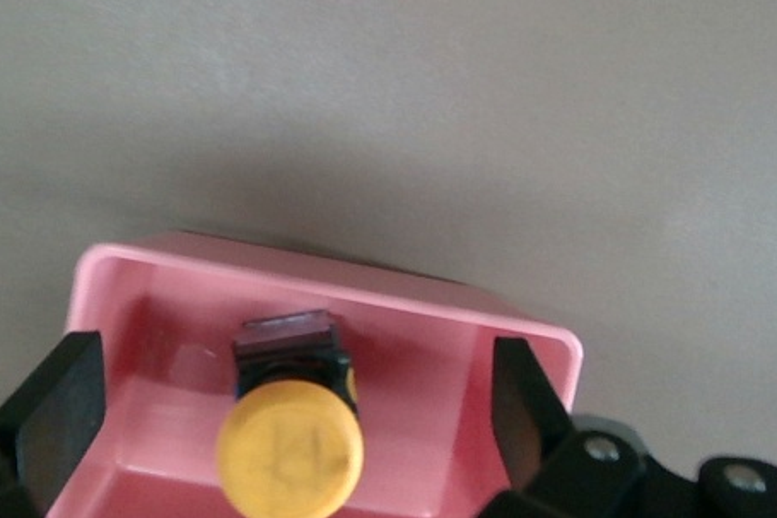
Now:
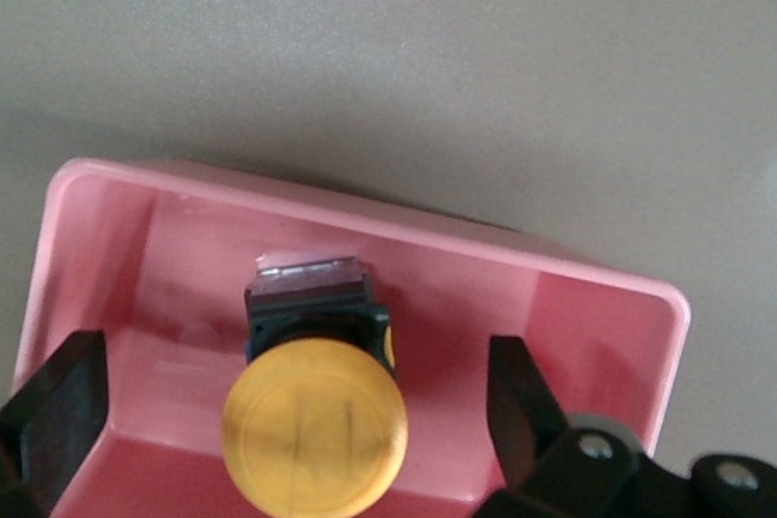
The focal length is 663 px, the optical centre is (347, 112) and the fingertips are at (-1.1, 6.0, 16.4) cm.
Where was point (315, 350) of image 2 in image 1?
[289, 389]
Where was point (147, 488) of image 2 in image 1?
[151, 513]
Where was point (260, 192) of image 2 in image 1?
[247, 265]
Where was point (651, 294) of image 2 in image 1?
[554, 338]
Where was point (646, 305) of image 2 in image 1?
[550, 347]
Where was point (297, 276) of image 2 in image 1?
[276, 327]
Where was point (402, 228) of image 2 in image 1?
[363, 291]
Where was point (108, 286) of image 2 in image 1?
[120, 342]
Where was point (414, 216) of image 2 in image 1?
[373, 277]
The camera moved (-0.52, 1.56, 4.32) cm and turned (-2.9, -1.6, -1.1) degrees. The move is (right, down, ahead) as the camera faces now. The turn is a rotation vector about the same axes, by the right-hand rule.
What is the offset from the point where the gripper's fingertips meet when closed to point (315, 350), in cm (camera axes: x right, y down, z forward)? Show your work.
Same point in image 1: (289, 389)
Lens distortion: small
Corrected for the turn = (289, 389) rotated by (2.9, 1.6, 1.1) degrees = (304, 349)
Disparity in x = 304 - 315 = -11 px
Pixels from centre = 304 - 347 = -43 px
Depth = (focal length * move right - pixels from centre * move ahead) / disparity = (663 * (-0.52) - (-43) * 4.32) / (-11) = (-344.76 - (-185.76)) / (-11) = -159 / (-11) = 14.5 cm
Right of the camera = (x - centre x) * depth / focal length = (315 - 347) * 14.5 / 663 = -0.7 cm
Down from the camera = (y - centre y) * depth / focal length = (350 - 112) * 14.5 / 663 = 5.2 cm
Offset = (right, down, depth) - fingertips = (-0.7, 5.2, 14.5) - (-1.1, 6.0, 16.4) = (0.4, -0.8, -1.9) cm
Between the fingers? yes
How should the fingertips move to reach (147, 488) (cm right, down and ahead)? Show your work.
Same point in image 1: (151, 513)
Lens distortion: small, but the shift is too small to rely on once the turn is undone
Depth: about 19.5 cm
Right of the camera: about -6.0 cm
Down from the camera: about 11.2 cm
Offset = (right, down, depth) - fingertips = (-6.0, 11.2, 19.5) - (-1.1, 6.0, 16.4) = (-4.9, 5.2, 3.1) cm
Between the fingers? no
